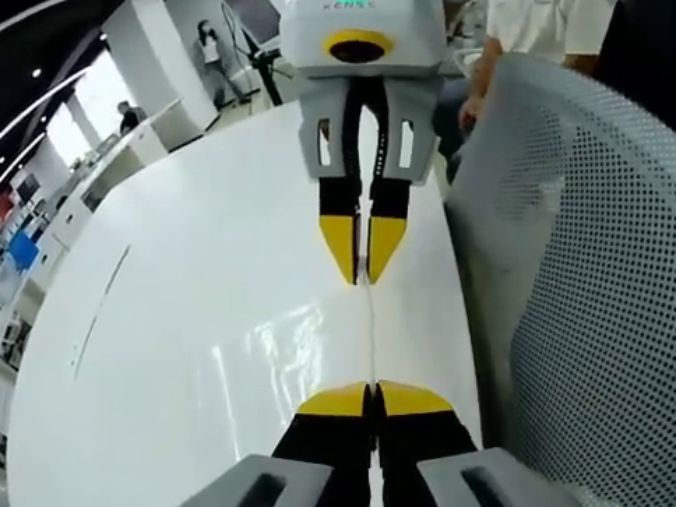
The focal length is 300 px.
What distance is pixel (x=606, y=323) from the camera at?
0.100 m

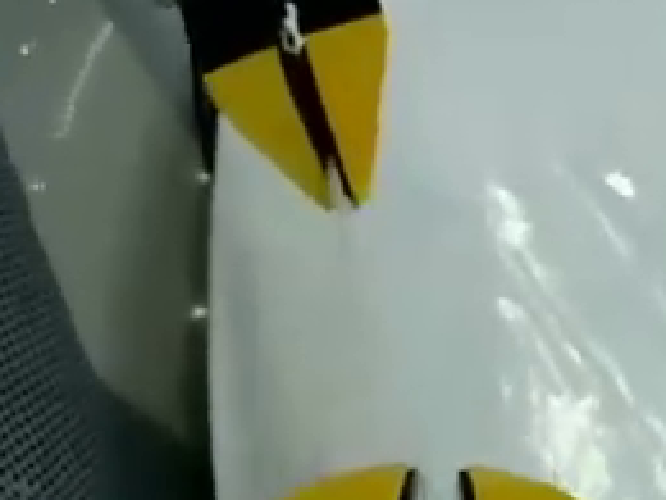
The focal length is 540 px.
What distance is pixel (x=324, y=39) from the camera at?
0.128 m

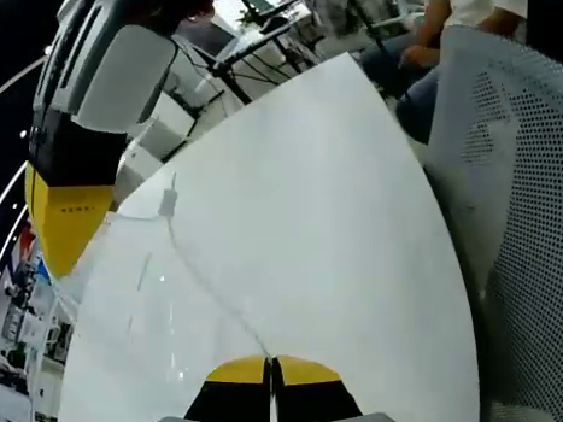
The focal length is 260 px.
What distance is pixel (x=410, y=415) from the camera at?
0.125 m

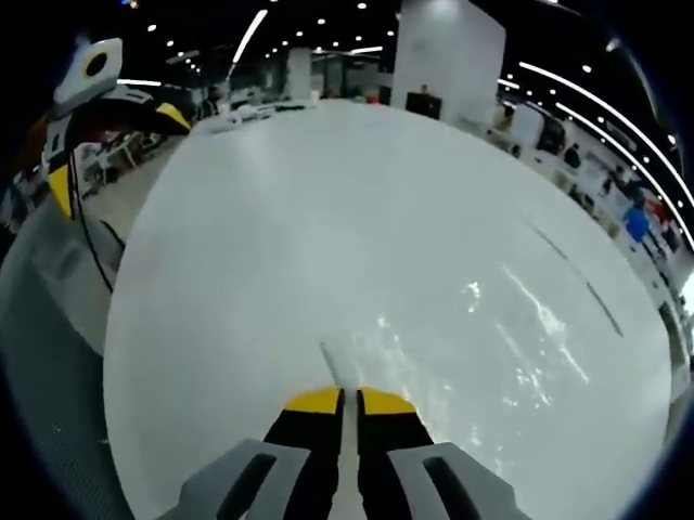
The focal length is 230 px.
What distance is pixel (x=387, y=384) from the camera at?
0.131 m

